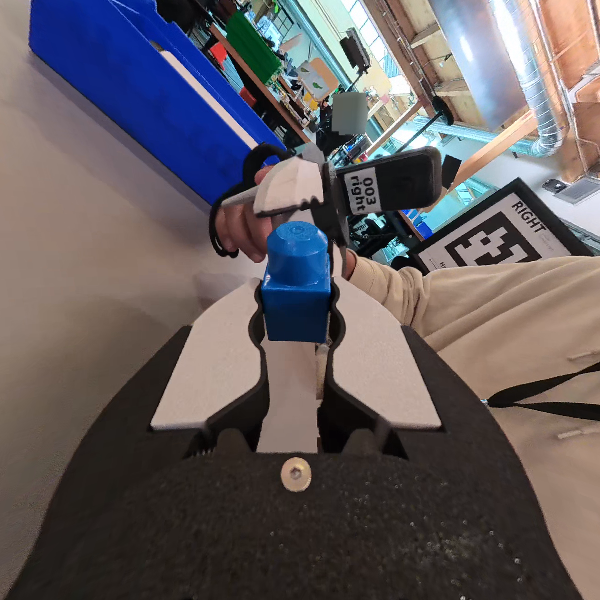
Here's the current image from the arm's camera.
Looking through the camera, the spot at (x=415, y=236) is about 85.0 inches away.
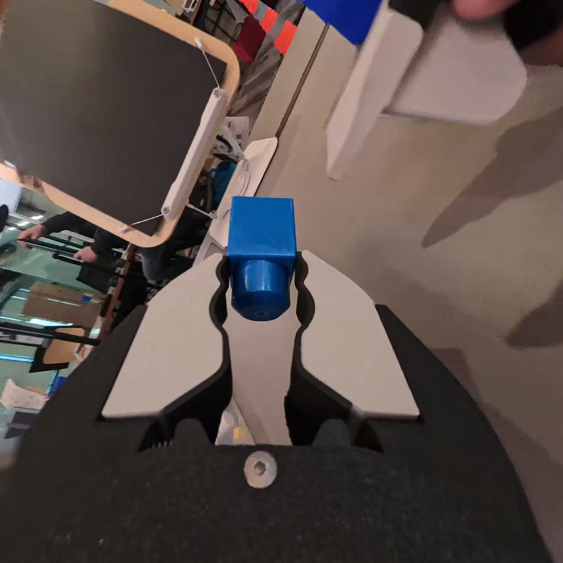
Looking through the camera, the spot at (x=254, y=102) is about 121.1 inches away.
